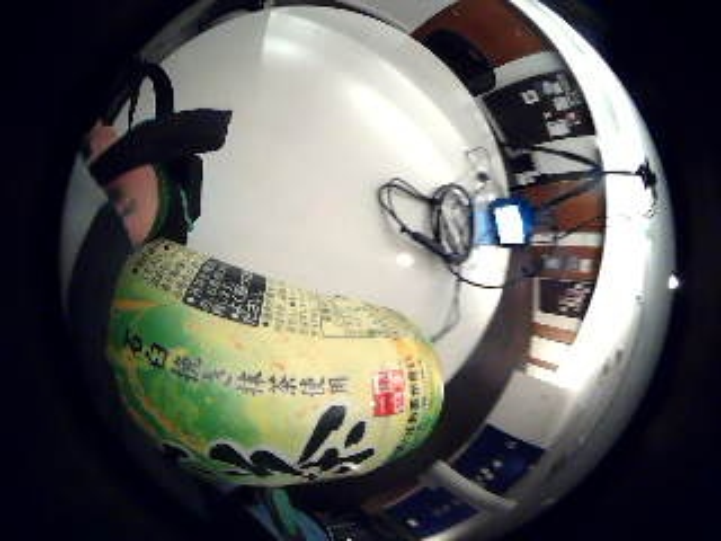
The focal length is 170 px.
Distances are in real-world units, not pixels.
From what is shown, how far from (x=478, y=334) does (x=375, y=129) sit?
1.968ft

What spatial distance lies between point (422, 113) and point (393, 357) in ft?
1.425

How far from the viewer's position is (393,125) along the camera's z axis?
0.243m

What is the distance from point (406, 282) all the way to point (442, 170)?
0.245 metres

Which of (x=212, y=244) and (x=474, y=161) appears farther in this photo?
(x=474, y=161)

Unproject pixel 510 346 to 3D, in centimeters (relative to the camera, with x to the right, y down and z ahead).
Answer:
(63.1, 37.4, 54.1)

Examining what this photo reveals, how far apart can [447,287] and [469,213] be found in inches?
7.02

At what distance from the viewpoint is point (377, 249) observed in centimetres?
23.5

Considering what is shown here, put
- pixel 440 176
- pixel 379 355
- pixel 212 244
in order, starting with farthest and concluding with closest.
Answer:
pixel 440 176 > pixel 212 244 > pixel 379 355

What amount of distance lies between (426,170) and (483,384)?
0.728m

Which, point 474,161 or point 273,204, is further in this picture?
point 474,161

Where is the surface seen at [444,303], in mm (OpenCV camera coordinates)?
(165, 89, 329)

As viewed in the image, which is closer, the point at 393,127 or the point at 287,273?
the point at 287,273

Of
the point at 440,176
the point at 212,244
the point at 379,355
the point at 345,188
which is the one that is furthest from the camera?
the point at 440,176

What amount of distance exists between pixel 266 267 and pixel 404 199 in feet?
0.718

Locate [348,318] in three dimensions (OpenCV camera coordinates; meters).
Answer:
(-0.008, 0.027, 0.075)

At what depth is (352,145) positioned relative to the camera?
0.207 meters

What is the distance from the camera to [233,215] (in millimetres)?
144

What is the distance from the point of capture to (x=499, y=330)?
23.19 inches

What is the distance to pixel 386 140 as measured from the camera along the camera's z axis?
0.776 feet

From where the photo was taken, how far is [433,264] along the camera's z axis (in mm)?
302

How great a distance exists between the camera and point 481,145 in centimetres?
41.6

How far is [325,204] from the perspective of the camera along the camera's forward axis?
0.194m
